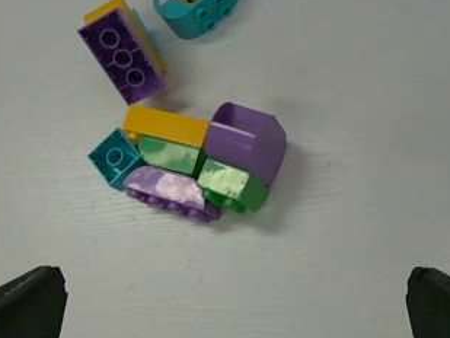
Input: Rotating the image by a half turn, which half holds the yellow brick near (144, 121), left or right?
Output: Right
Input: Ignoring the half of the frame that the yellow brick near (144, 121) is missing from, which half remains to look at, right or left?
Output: Left
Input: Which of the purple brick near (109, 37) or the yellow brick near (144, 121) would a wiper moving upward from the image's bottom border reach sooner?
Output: The yellow brick
